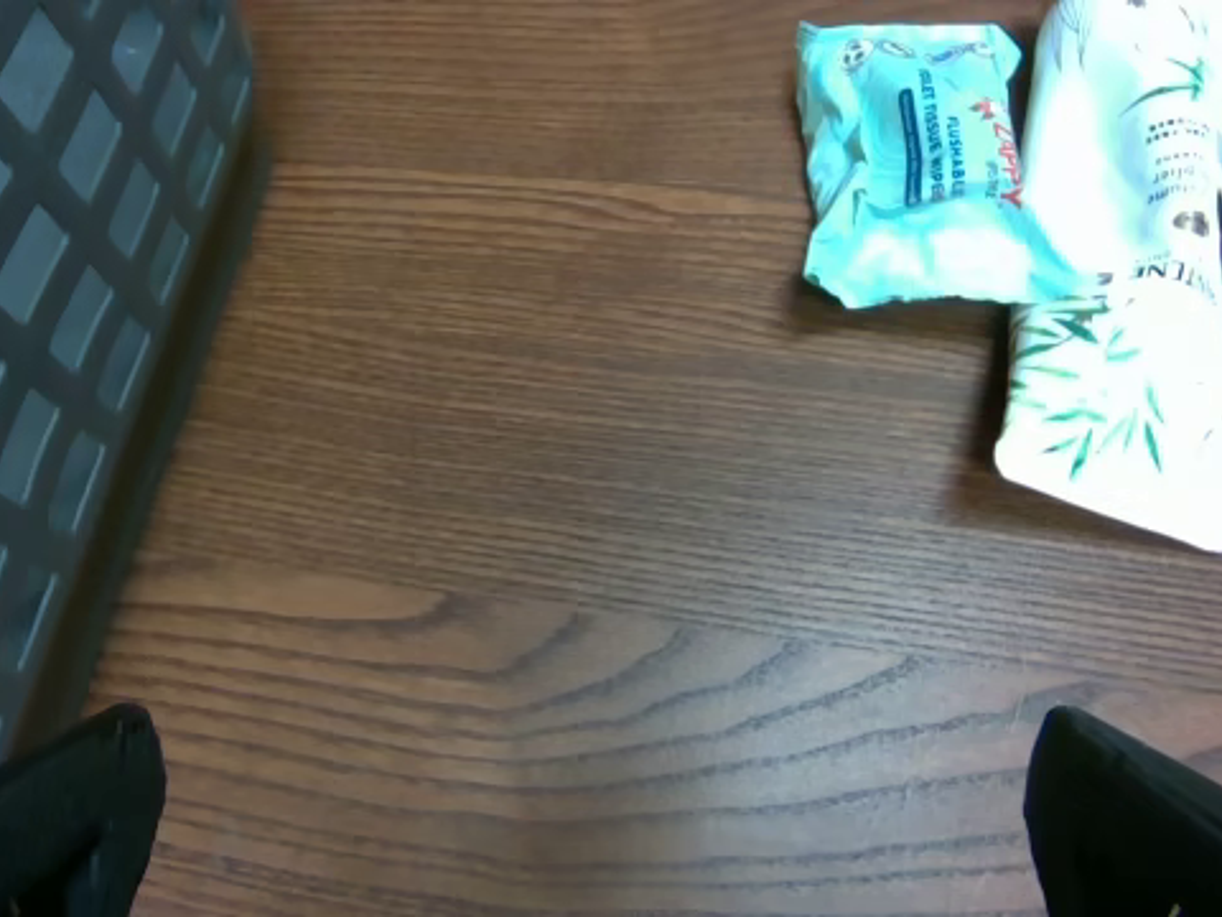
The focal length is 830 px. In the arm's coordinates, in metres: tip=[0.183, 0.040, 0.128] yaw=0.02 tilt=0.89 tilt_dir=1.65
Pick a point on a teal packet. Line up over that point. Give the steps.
Teal packet: pixel (920, 238)
Going straight down, the gripper lands at: (618, 803)
Error right in the picture ≈ 0.095 m
Error up in the picture ≈ 0.156 m
Picture right, in the arm's axes = (cos(yaw), sin(yaw)) = (cos(0.02), sin(0.02)) = (1.000, 0.020)
Picture up, in the arm's axes = (-sin(yaw), cos(yaw)) = (-0.020, 1.000)
Move = error right × picture right + error up × picture up = 0.095 × (1.000, 0.020) + 0.156 × (-0.020, 1.000) = (0.092, 0.158) m
New position = tip + move = (0.183, 0.040) + (0.092, 0.158) = (0.275, 0.198) m
Length of the move = √(0.092² + 0.158²) = 0.183 m
Lined up already (within 0.02 m)? 0.183 ≥ 0.02, so no
